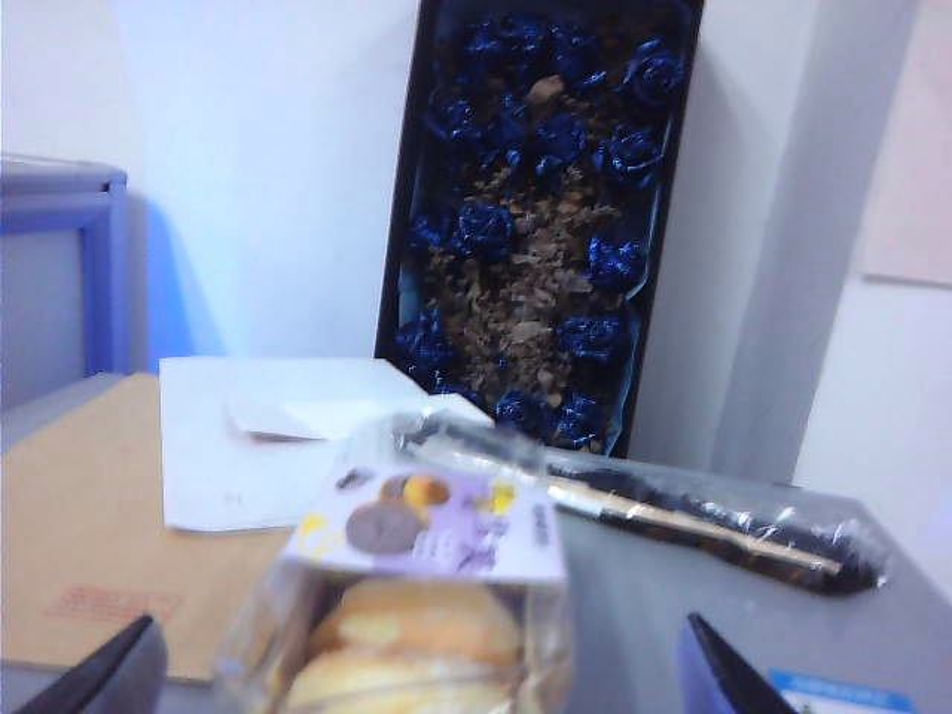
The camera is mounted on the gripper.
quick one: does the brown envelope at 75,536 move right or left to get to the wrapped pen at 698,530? right
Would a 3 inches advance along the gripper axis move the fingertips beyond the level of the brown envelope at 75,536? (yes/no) no
